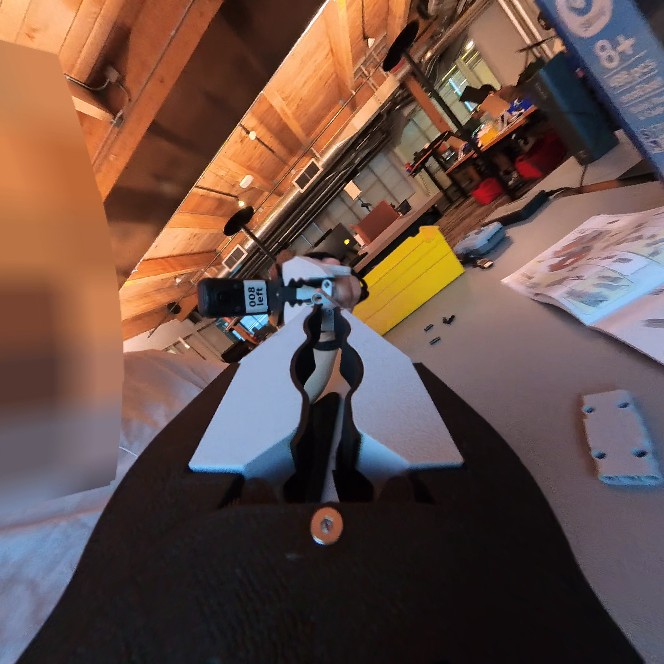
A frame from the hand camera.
* **pixel 281,255 distance from viewpoint (cm):** 30.6
* **pixel 143,146 distance from viewpoint (cm):** 279.5
* **pixel 23,576 distance from viewpoint (cm):** 21.5
* **pixel 524,180 distance from viewpoint (cm):** 346.7
* **pixel 421,378 distance from viewpoint (cm):** 8.8
* **pixel 249,80 distance from viewpoint (cm):** 256.4
* **pixel 416,655 camera depth (cm):** 3.7
* **real distance pixel 249,80 to pixel 416,655 (cm):** 354.4
